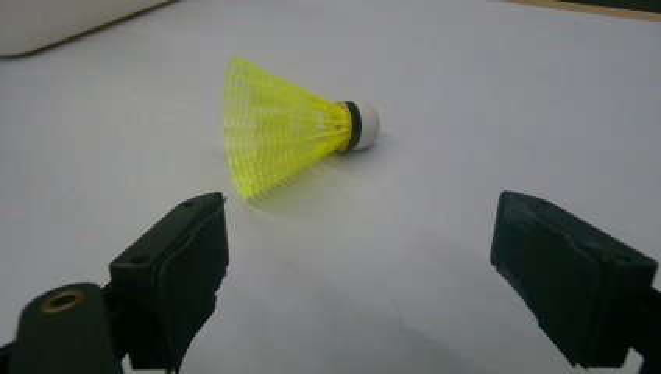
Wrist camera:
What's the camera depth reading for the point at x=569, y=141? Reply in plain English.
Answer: Somewhere near 7.6 inches.
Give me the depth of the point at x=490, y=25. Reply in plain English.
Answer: Somewhere near 12.3 inches.
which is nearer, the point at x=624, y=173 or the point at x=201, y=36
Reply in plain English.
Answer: The point at x=624, y=173 is the nearer one.
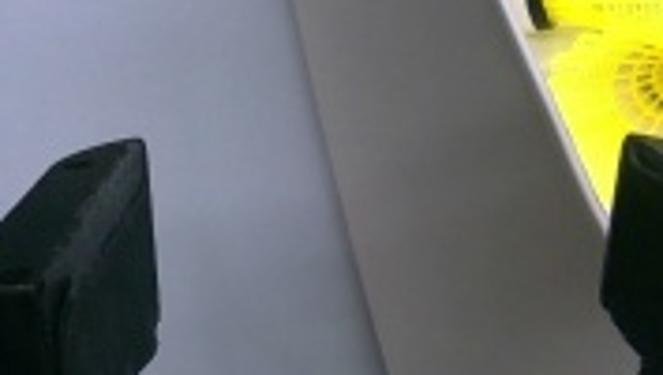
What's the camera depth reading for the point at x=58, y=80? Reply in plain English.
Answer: Somewhere near 11.6 inches.
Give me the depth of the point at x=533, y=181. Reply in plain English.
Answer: Somewhere near 5.7 inches.
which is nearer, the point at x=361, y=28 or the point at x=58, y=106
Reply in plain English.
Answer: The point at x=361, y=28 is the nearer one.
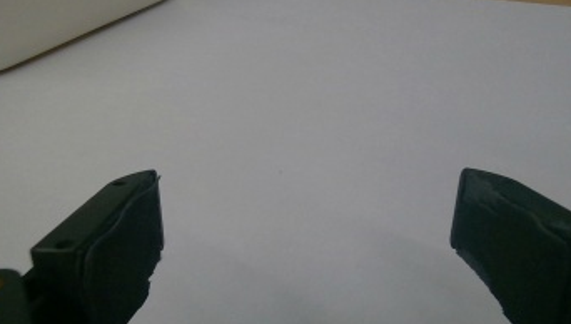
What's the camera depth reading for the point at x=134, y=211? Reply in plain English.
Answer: Somewhere near 3.1 inches.
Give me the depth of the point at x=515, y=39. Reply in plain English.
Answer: Somewhere near 11.4 inches.
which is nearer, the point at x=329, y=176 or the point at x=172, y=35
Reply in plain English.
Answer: The point at x=329, y=176 is the nearer one.
